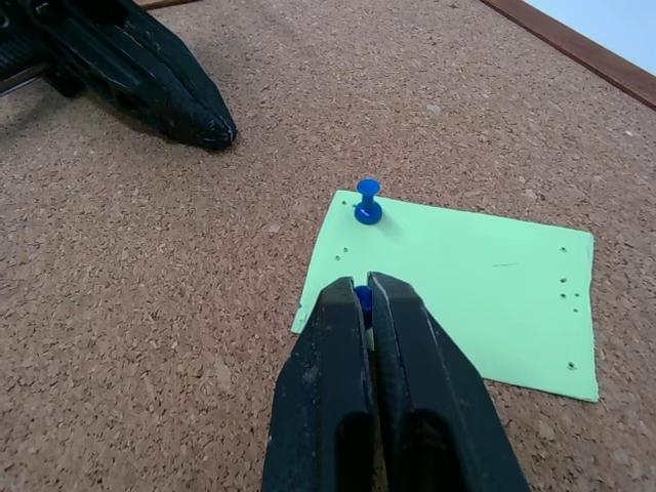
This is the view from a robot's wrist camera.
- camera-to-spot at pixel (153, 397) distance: 0.095 meters
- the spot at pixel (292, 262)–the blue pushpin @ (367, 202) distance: 0.029 meters
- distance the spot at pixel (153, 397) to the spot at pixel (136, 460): 0.014 meters
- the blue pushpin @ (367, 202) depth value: 0.123 meters
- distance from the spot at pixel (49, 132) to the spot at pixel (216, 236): 0.091 meters
